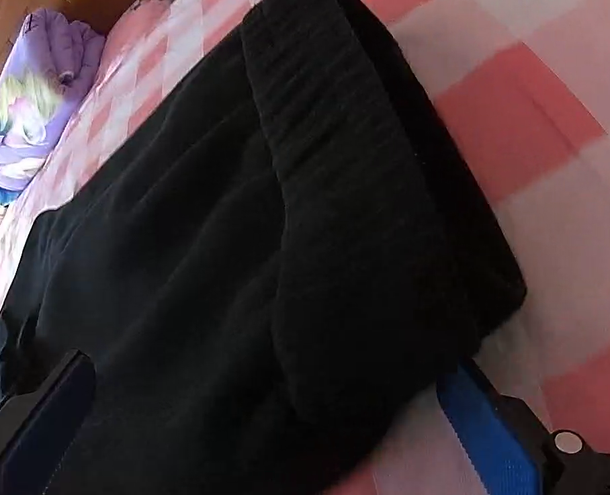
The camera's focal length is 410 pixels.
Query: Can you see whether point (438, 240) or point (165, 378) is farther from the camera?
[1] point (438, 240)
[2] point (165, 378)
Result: [2]
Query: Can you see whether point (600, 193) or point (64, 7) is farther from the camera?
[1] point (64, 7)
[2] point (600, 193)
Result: [1]
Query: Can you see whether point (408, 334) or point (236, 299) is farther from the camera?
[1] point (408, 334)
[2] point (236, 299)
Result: [2]
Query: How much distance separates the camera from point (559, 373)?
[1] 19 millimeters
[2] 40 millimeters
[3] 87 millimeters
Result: [3]
